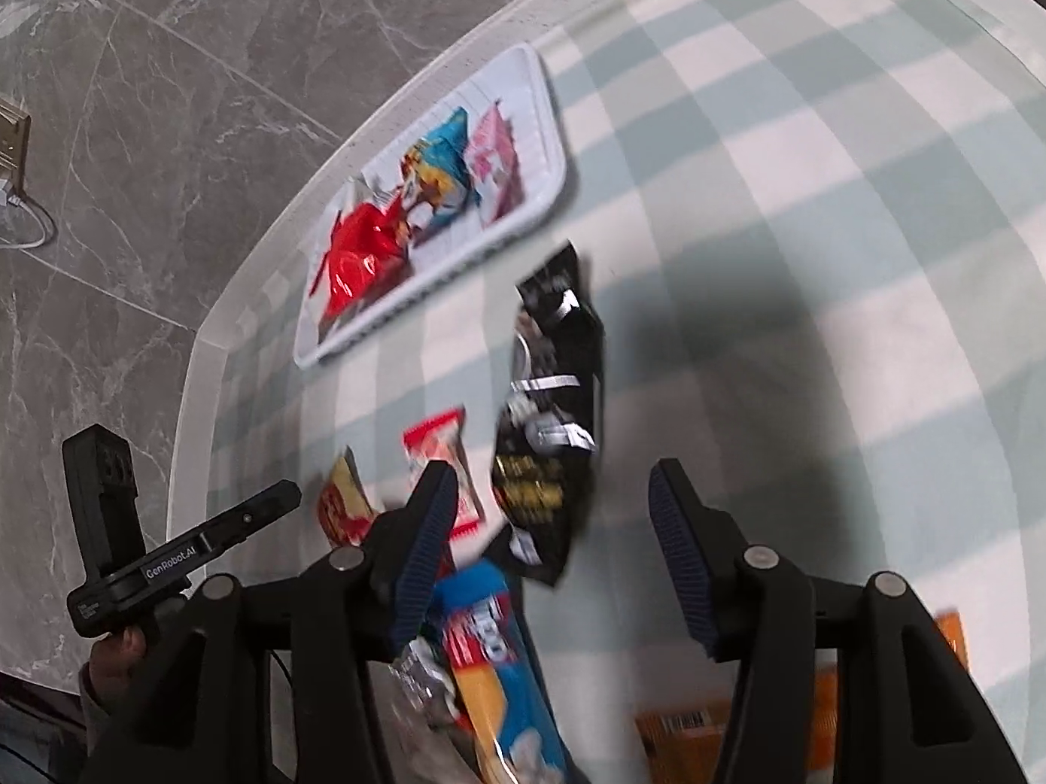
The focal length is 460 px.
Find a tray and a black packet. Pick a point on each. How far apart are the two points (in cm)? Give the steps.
Tray: at (514, 80), depth ≈ 32.6 cm
Black packet: at (548, 433), depth ≈ 18.4 cm
Gap in the image plane ≈ 25.3 cm
Depth gap = 32.6 - 18.4 = 14.2 cm
Straight-line distance = √(gap in the image plane² + depth gap²) = √(25.3² + 14.2²) = 29.0 cm
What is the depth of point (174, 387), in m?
0.530
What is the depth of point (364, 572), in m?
0.070
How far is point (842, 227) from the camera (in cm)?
15.9
